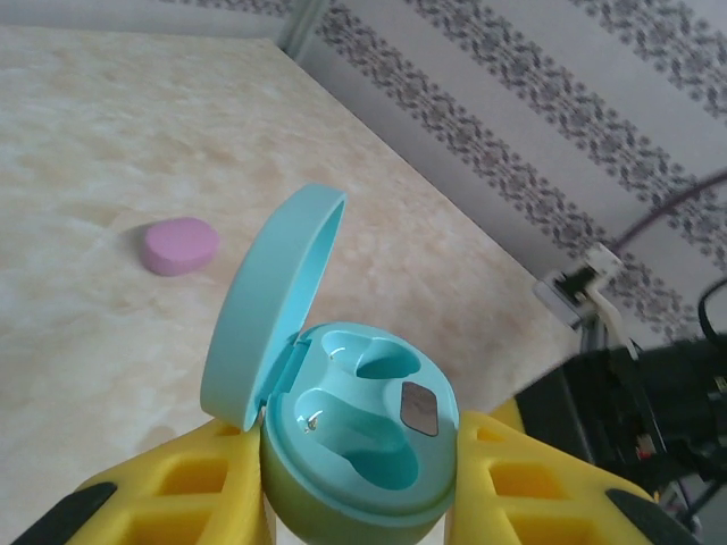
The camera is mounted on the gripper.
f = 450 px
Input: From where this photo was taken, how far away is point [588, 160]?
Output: 67.8 cm
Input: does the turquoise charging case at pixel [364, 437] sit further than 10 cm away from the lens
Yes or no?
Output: No
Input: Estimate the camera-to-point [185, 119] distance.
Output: 49.2 cm
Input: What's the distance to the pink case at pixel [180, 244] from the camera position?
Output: 34.3 cm
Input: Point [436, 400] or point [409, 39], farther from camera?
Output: Point [409, 39]
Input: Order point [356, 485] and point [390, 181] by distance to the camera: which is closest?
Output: Point [356, 485]
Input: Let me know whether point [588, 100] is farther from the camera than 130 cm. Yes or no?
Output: No
